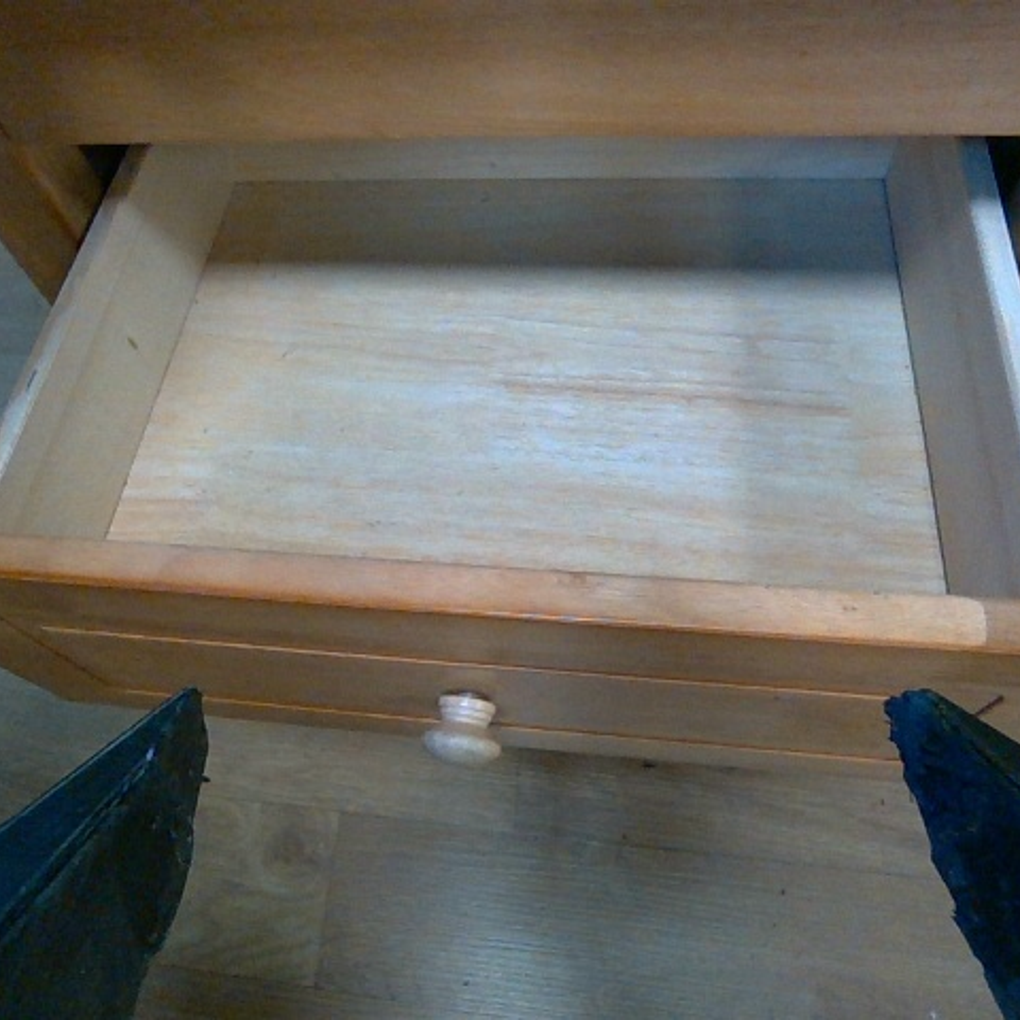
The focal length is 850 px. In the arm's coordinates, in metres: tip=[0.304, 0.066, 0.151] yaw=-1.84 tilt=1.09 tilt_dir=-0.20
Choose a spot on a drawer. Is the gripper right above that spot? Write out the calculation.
Drawer: at (426, 593)
Going straight down, the gripper lands at: (583, 984)
Offset right in the picture ≈ -0.031 m
Offset up in the picture ≈ 0.062 m
Picture right, in the arm's axes = (cos(yaw), sin(yaw)) = (cos(-1.84), sin(-1.84)) = (-0.266, -0.964)
Picture up, in the arm's axes = (-sin(yaw), cos(yaw)) = (0.964, -0.266)
Move = offset right × picture right + offset up × picture up = -0.031 × (-0.266, -0.964) + 0.062 × (0.964, -0.266) = (0.068, 0.013) m
New position = tip + move = (0.304, 0.066) + (0.068, 0.013) = (0.372, 0.079) m
Length of the move = √(0.068² + 0.013²) = 0.069 m
Lined up (within 0.02 m)? 0.069 ≥ 0.02, so no
